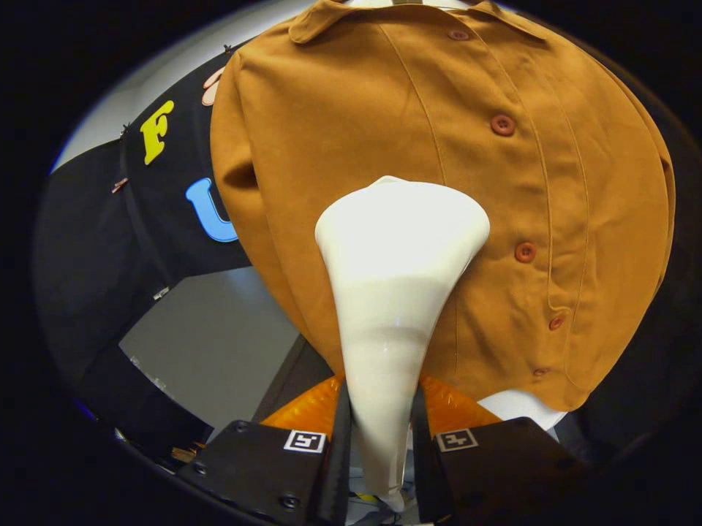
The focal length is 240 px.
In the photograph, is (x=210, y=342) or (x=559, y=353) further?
(x=210, y=342)

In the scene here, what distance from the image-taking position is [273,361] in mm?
191

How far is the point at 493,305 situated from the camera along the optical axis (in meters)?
0.151

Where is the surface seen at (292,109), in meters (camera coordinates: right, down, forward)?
(-0.047, -0.127, 0.135)

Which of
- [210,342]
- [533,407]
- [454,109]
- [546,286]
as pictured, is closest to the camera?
[454,109]

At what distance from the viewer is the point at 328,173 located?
5.93 inches

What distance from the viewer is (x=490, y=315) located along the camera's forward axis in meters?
0.153

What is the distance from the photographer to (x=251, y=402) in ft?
0.486

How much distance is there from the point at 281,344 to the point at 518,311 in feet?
0.682

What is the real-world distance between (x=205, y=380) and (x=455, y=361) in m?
0.249

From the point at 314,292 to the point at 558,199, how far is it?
0.195 m

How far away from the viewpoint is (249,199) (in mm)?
176

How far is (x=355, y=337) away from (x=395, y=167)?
0.382ft

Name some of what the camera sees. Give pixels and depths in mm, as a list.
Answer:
- matt woven cloth shirt [363, 117]: 127 mm

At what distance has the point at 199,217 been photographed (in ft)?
2.662

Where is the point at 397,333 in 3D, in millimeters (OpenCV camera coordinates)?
(21, 38, 107)

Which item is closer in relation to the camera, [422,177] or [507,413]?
[422,177]

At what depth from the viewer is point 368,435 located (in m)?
0.093
